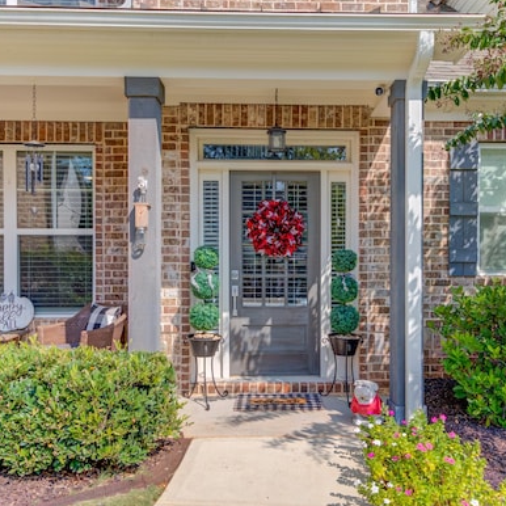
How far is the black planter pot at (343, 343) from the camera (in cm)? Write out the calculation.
Endpoints: (328, 340), (361, 340)
True size ≈ 31.7 cm
Size in pixels = 361 - 328 = 33 px
Focal length ≈ 500 px
Depth = focal length × true size / size in pixels = 500 × 31.7 / 33 = 480.3 cm
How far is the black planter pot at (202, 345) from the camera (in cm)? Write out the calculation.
Endpoints: (187, 340), (222, 340)
True size ≈ 31.5 cm
Size in pixels = 222 - 187 = 35 px
Depth = focal length × true size / size in pixels = 500 × 31.5 / 35 = 450.0 cm
